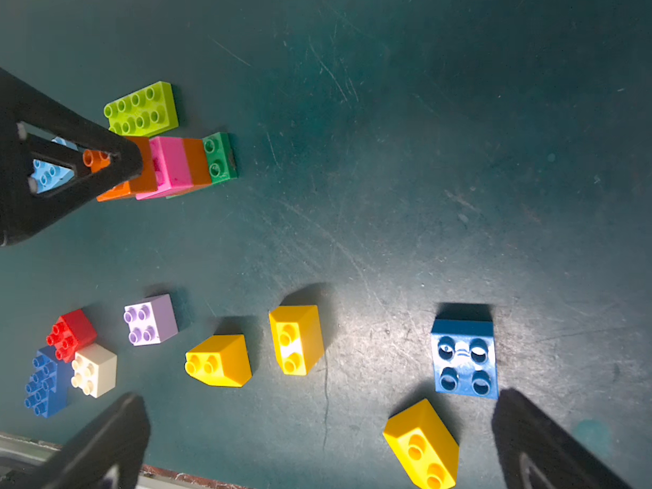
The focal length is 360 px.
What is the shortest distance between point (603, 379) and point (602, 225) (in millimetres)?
74

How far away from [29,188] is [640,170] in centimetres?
26.8

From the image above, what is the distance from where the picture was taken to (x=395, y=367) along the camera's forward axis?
0.236 meters

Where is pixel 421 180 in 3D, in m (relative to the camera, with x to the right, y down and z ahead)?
(0.055, -0.036, 0.209)

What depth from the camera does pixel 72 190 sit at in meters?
0.155

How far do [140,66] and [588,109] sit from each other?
0.994 ft

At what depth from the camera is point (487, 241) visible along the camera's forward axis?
20.2 centimetres

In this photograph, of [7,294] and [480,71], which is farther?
[7,294]

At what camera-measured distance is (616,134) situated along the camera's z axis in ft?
0.568

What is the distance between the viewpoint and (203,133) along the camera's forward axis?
26.0 centimetres

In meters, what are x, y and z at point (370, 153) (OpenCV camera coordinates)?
(0.027, -0.053, 0.217)

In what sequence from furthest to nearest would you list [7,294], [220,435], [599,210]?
[7,294] > [220,435] > [599,210]

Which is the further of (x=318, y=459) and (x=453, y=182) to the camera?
(x=318, y=459)

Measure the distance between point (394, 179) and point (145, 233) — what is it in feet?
0.707

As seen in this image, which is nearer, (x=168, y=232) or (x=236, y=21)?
(x=236, y=21)

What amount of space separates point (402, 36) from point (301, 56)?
64 millimetres

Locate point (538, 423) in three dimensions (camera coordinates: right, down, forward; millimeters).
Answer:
(49, 38, 88)

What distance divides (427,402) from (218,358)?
0.139 m

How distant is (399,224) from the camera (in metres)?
0.218

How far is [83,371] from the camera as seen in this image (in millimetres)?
331

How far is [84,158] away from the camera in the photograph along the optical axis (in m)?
0.184

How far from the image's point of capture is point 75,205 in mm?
155

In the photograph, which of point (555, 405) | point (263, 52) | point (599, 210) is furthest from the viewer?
point (263, 52)
